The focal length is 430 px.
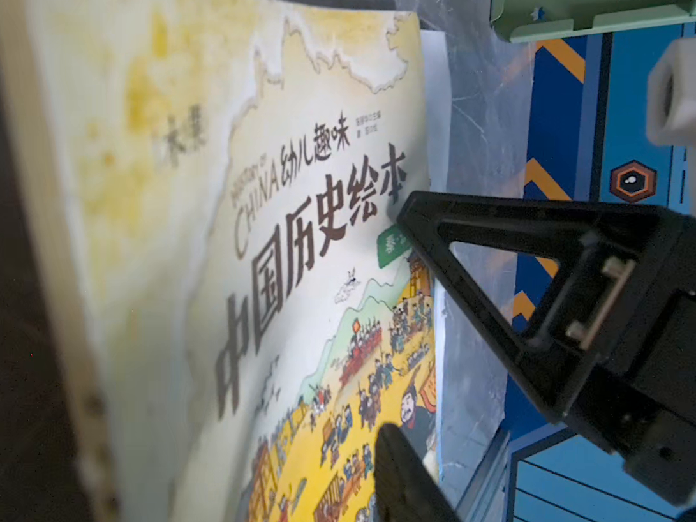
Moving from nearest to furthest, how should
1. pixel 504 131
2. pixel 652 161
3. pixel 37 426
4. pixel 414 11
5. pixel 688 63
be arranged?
pixel 37 426 < pixel 688 63 < pixel 414 11 < pixel 504 131 < pixel 652 161

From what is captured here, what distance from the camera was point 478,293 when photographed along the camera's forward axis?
159mm

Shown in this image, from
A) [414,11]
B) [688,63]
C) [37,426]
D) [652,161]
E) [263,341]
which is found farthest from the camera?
[652,161]

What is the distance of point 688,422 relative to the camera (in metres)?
0.133

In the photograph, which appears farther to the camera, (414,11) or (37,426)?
(414,11)

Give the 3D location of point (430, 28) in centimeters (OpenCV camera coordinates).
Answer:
(4.4, -11.8, 22.6)

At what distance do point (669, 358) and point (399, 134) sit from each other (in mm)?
112

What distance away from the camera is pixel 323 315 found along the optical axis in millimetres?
147

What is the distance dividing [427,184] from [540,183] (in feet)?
1.402

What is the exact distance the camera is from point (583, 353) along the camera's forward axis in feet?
0.477

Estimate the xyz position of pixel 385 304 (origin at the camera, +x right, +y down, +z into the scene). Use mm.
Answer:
(15, 16, 189)

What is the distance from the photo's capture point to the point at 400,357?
0.210 m

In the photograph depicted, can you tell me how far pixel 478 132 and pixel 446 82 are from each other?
0.088 meters

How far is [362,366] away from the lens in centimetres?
17.7

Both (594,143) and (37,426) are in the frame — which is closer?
(37,426)

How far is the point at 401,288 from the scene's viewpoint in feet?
0.658

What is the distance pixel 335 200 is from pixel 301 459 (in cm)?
7.9

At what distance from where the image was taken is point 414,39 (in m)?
0.197

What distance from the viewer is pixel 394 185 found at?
0.183m

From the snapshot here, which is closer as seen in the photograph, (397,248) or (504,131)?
(397,248)

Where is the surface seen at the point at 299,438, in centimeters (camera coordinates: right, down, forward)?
(-1.7, 5.2, 14.3)

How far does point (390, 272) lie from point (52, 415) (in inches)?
5.21

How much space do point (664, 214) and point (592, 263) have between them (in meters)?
0.024
